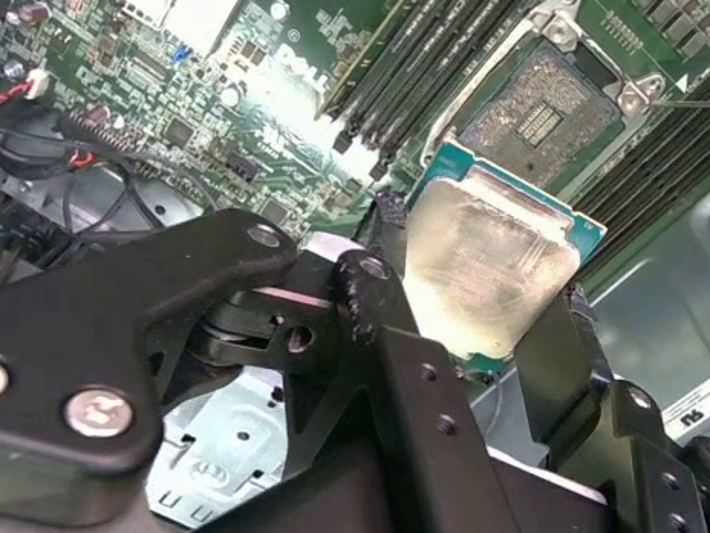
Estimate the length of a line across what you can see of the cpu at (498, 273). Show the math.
Real span ~ 4.1 cm
Edge pixels: (407, 219), (548, 304)
Apparent span = sqrt((548 - 407)**2 + (304 - 219)**2) = 165 px
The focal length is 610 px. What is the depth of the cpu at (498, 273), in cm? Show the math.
Depth = focal length * real span / apparent span = 610 * 4.1 / 165 = 15.2 cm
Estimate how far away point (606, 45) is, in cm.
26.6
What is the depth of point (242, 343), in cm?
10.6
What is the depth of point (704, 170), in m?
0.297
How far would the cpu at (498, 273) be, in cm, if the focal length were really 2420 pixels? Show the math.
Depth = focal length * real span / apparent span = 2420 * 4.1 / 165 = 60.1 cm
